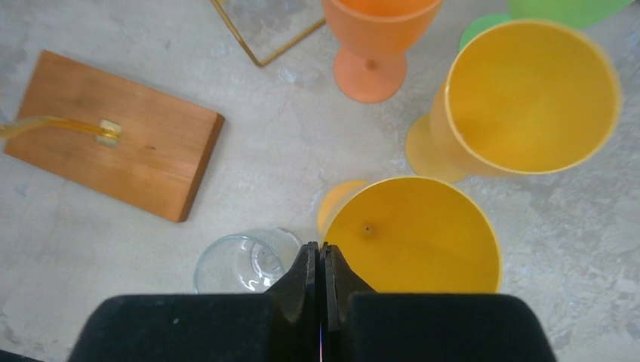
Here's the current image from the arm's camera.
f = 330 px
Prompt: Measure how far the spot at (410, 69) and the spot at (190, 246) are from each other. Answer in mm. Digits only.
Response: 296

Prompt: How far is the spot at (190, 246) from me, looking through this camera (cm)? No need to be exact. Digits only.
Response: 35

